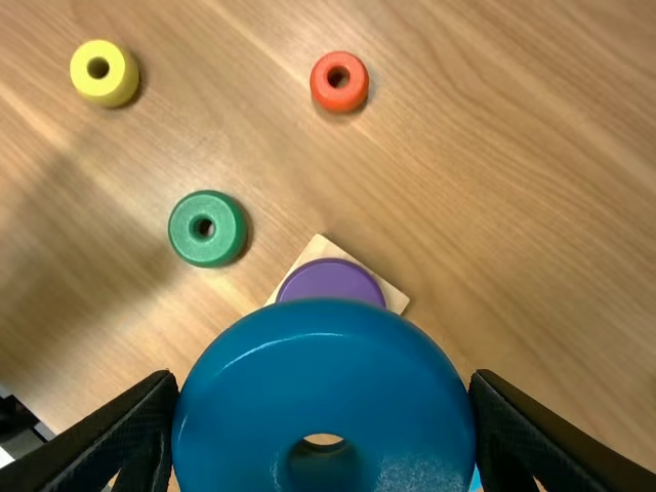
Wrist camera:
<question>How far does pixel 140,149 lie from the point of view of this shot (mm)?</question>
<answer>315 mm</answer>
<question>Can you measure pixel 199,289 to pixel 551,72 (mm)?</question>
<answer>320 mm</answer>
<question>If you stretched a string from pixel 422,269 straight to pixel 516,171, how long would it be (mm)?</question>
<answer>103 mm</answer>
<question>In this picture, how far from the camera is pixel 422,269 (mm)?</question>
<answer>305 mm</answer>
<question>please estimate depth for pixel 551,72
(Unit: mm)</question>
<answer>301 mm</answer>
<question>How far does the camera sit from pixel 91,140 (mm)?</question>
<answer>317 mm</answer>
<question>Guess how far pixel 516,171 is from the lens. (Unit: mm)</question>
<answer>302 mm</answer>
<question>Please determine how far apart pixel 456,310 and pixel 91,140 are. (Unit: mm)</question>
<answer>318 mm</answer>
